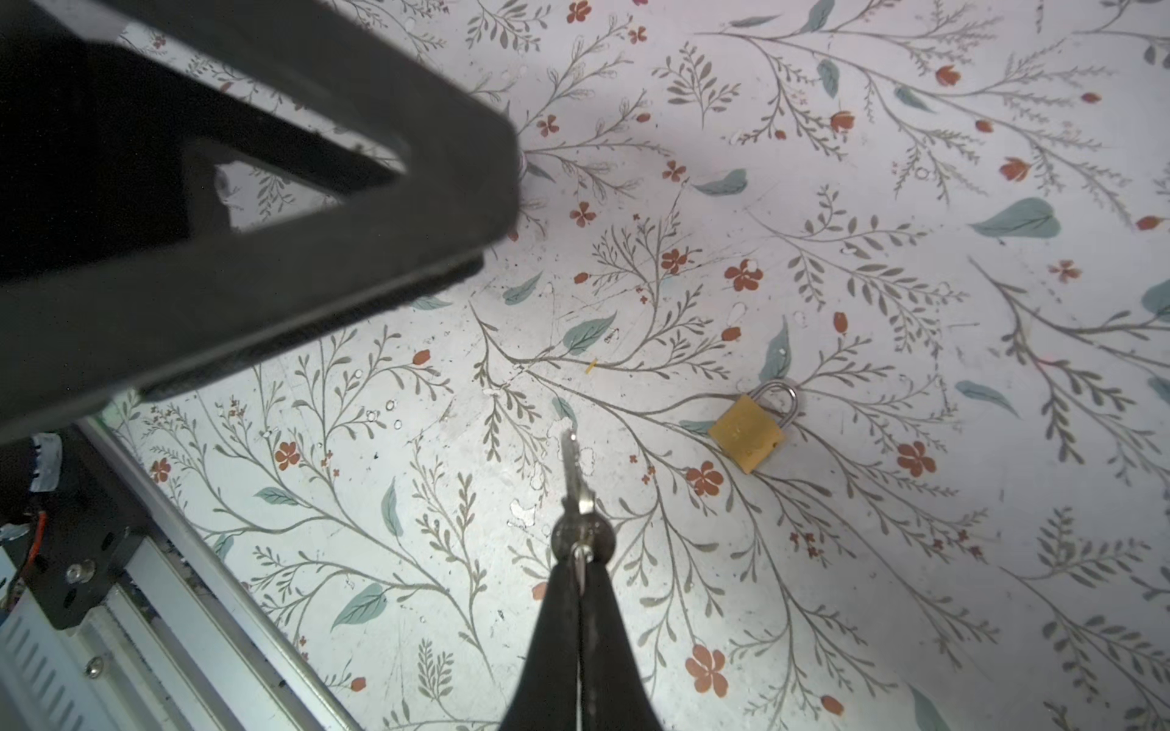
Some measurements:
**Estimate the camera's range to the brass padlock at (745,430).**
About 18.2 centimetres

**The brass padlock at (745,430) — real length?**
About 4.3 centimetres

